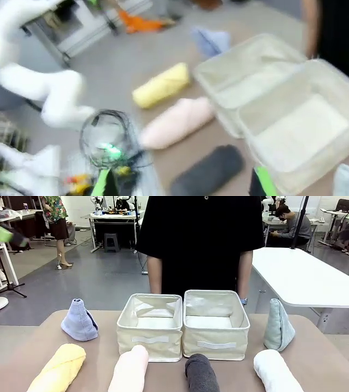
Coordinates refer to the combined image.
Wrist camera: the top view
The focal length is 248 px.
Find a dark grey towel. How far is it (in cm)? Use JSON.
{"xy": [206, 174], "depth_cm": 59.1}
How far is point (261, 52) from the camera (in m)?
0.81
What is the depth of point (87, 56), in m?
4.00
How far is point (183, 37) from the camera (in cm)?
300.9
